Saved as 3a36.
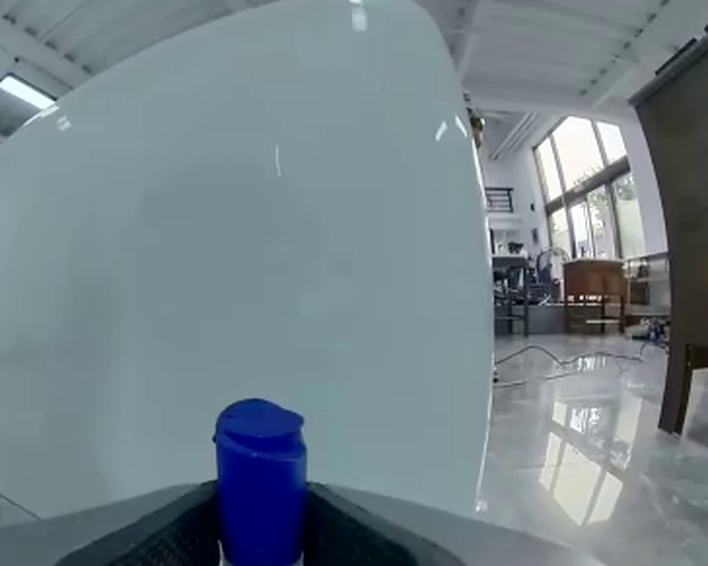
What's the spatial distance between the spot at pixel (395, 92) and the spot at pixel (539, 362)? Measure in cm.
153.5
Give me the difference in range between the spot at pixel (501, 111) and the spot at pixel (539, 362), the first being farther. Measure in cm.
496.1
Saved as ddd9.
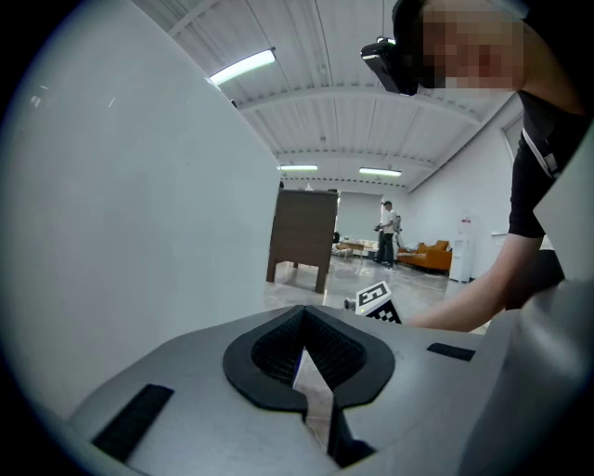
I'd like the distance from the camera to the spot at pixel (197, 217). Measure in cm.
18.3
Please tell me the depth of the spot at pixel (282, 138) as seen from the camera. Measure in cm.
317.5
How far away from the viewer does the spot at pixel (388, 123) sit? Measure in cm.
207.2
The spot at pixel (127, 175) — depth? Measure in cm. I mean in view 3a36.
25.7
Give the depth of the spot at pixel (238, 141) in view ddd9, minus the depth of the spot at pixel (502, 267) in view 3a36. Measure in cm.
-267.8
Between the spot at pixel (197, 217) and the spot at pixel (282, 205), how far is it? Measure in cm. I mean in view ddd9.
95.2
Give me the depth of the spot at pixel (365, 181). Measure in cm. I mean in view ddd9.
481.2
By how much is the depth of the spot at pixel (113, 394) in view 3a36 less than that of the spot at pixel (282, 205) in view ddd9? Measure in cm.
88.3
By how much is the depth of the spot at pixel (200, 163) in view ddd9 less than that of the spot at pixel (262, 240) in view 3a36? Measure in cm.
8.6
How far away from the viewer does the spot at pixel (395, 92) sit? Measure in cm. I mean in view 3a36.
26.8
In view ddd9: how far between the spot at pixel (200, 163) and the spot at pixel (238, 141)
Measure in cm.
9.9
